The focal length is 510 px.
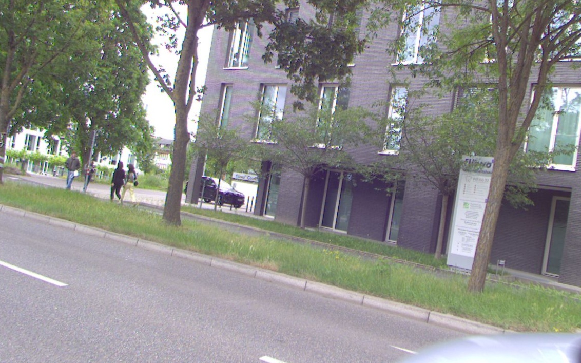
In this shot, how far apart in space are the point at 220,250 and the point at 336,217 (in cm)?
1365

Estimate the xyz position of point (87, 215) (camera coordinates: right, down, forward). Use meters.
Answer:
(-4.86, 0.80, 12.45)

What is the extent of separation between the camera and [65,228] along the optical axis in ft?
37.5

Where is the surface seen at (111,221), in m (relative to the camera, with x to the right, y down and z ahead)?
(-4.14, 0.89, 11.99)

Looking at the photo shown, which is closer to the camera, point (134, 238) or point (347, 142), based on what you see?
point (134, 238)

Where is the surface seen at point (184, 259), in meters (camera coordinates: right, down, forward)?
(-1.94, 1.37, 9.36)

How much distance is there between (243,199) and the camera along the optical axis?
3093 centimetres

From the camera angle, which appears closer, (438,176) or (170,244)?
(170,244)

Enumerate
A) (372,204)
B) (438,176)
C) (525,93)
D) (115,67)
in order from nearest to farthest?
(525,93) → (438,176) → (372,204) → (115,67)

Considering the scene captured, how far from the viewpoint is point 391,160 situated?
1604 cm

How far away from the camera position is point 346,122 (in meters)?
17.6

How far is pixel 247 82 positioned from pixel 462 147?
12.6 meters

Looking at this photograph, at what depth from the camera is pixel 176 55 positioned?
1203 centimetres

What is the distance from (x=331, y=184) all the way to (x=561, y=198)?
10.1 m

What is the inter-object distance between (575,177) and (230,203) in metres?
19.8

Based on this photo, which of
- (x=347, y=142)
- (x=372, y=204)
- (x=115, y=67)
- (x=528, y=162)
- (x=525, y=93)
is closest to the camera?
(x=525, y=93)

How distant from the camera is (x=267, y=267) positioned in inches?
342

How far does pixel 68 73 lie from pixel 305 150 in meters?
9.56

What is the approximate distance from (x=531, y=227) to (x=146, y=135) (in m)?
29.6

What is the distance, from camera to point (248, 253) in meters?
9.50

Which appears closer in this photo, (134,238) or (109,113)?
(134,238)

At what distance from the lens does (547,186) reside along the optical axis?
16236 mm

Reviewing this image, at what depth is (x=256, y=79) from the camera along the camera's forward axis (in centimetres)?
2460
